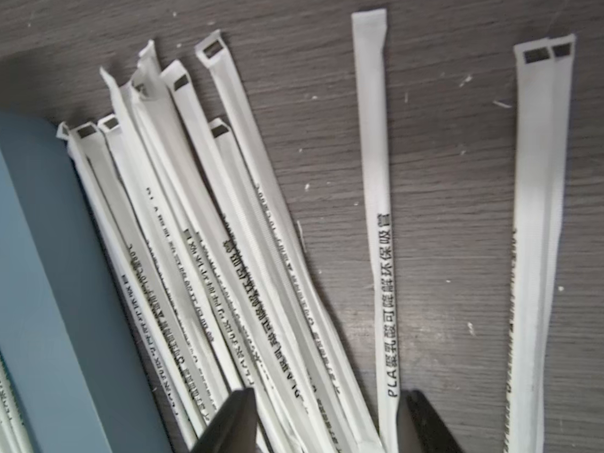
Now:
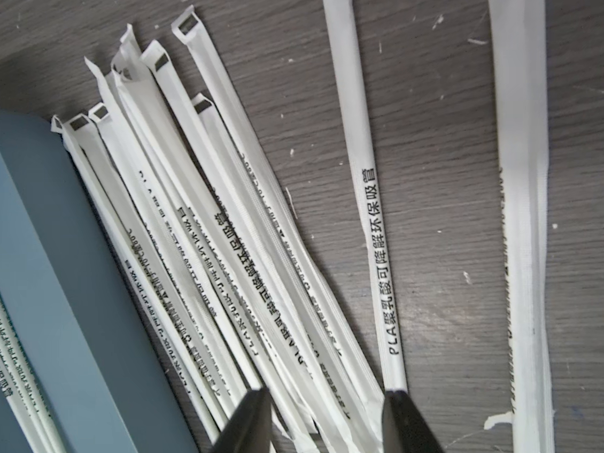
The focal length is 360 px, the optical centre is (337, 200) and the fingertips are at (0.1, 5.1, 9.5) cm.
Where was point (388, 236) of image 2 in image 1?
[397, 280]
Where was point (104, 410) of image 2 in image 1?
[85, 423]
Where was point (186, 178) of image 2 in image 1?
[196, 201]
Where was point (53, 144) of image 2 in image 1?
[57, 150]
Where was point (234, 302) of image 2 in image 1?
[234, 329]
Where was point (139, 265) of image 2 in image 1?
[137, 281]
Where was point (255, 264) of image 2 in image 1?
[260, 294]
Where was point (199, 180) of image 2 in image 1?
[209, 204]
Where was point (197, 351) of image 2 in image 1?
[189, 374]
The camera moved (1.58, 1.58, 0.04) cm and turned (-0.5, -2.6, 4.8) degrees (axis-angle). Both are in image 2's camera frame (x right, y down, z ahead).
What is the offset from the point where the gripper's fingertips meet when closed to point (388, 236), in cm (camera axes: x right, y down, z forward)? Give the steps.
Same point in image 1: (397, 280)
Lens distortion: small, but non-square pixels can throw off triangulation
Depth by eye ≈ 18.0 cm
Right of the camera = (x − centre x) × depth / focal length = (388 − 337) × 18.0 / 360 = 2.5 cm
Down from the camera = (y − centre y) × depth / focal length = (236 − 200) × 18.0 / 360 = 1.8 cm
From the fingertips = (right, down, depth) − fingertips = (2.5, 1.8, 18.0) − (0.1, 5.1, 9.5) = (2.4, -3.3, 8.5) cm
Between the fingers? no
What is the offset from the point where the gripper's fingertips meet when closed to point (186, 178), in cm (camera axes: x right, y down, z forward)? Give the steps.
Same point in image 1: (196, 201)
Lens distortion: small
With the camera's turn undone = (196, 201) rotated by (0.5, 2.6, -4.8) degrees = (215, 209)
Disparity in y = 209 − 178 = 31 px
Pixels from centre = 209 − 200 = 9 px
Depth = (focal length × move down − pixels from centre × move ahead) / disparity = (360 × 1.58 − 9 × 0.04) / 31 = (568.8 − 0.36) / 31 = 568.44 / 31 = 18.3 cm
Right of the camera = (x − centre x) × depth / focal length = (186 − 337) × 18.3 / 360 = -7.7 cm
Down from the camera = (y − centre y) × depth / focal length = (178 − 200) × 18.3 / 360 = -1.1 cm
From the fingertips = (right, down, depth) − fingertips = (-7.7, -1.1, 18.3) − (0.1, 5.1, 9.5) = (-7.8, -6.2, 8.8) cm
Between the fingers? no
